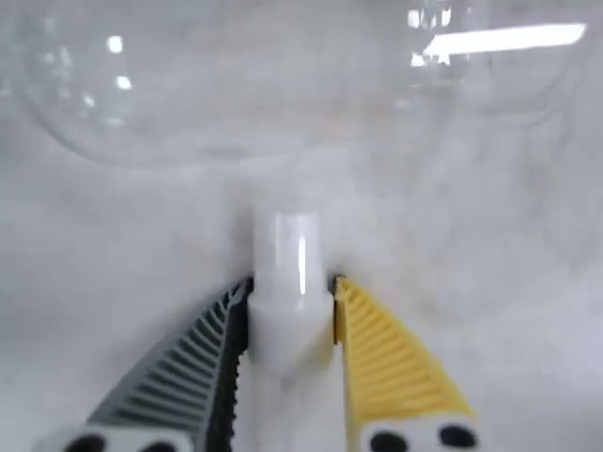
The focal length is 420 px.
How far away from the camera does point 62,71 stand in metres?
0.10

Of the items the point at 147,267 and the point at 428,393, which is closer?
the point at 428,393

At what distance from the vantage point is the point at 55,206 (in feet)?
0.37

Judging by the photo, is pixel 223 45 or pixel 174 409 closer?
pixel 174 409

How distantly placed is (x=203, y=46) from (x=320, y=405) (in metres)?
0.11

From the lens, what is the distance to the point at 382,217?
0.421 ft

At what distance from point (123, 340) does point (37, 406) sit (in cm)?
3.2

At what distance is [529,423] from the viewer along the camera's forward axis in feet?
0.48

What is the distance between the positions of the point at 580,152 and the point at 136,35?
13.2 cm

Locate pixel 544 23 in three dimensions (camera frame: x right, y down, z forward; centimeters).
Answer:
(6.8, -5.8, 12.0)

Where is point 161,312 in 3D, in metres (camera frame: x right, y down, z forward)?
(-0.041, 0.025, 0.124)

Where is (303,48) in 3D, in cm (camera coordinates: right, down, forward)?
(0.0, -4.7, 11.3)

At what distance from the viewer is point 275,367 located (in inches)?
4.45

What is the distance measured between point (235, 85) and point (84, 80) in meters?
0.04

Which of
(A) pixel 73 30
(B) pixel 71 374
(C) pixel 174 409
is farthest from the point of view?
(B) pixel 71 374

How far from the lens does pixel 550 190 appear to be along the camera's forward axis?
0.13 metres

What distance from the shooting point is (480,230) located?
13.3 centimetres

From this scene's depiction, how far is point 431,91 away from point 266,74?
0.05 meters

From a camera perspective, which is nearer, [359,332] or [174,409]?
[174,409]

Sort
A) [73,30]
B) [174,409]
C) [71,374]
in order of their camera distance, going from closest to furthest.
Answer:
[174,409], [73,30], [71,374]

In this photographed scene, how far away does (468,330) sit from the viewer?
139 millimetres

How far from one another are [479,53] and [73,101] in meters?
0.11

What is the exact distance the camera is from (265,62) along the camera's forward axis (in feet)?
0.37
